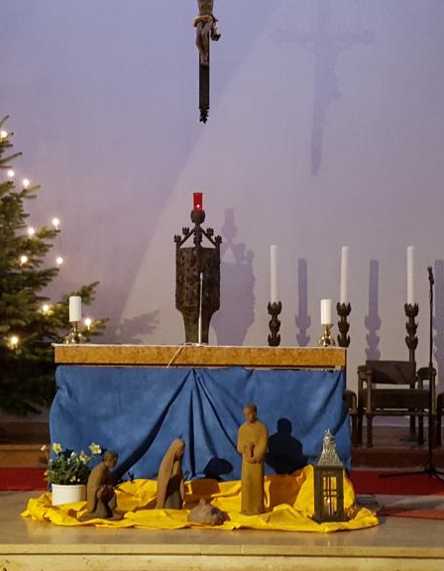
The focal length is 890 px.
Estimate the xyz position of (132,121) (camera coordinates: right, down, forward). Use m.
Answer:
(-0.89, -1.62, 8.81)

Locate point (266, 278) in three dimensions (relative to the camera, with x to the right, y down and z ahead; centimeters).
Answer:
(43, -7, 866)

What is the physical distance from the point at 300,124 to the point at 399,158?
3.38ft

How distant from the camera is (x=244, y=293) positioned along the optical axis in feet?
28.5

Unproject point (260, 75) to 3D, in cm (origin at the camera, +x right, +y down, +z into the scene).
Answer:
(38, -208, 887)

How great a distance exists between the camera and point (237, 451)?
5316 millimetres

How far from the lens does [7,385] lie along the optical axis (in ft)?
24.2

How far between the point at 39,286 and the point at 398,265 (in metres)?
3.50

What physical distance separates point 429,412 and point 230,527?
2.32 metres

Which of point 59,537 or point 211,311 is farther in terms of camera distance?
point 211,311

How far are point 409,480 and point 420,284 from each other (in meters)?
2.66

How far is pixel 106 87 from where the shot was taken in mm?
8837

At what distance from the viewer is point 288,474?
536cm

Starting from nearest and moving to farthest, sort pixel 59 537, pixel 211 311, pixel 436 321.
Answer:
pixel 59 537
pixel 211 311
pixel 436 321

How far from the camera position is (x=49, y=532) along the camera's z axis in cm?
459

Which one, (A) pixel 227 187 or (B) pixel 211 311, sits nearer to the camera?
(B) pixel 211 311

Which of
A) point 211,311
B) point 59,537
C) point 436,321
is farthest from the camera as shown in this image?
point 436,321

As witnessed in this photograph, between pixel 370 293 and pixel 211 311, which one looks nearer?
pixel 211 311

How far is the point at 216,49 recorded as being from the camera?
891cm

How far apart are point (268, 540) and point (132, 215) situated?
15.8 ft

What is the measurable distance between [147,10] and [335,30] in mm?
1884

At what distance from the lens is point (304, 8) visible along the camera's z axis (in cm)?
889

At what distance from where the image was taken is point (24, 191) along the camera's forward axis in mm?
7478
